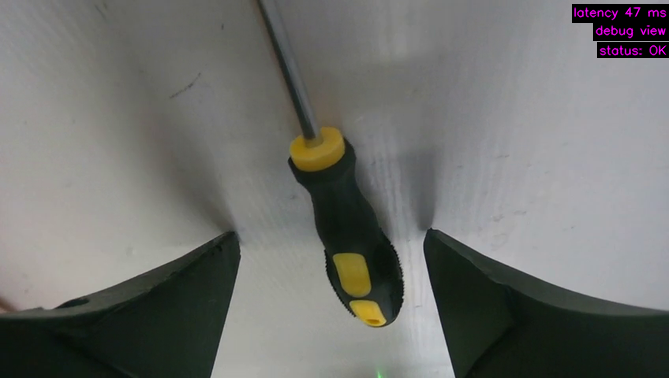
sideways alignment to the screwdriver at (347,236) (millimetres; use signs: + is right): 6
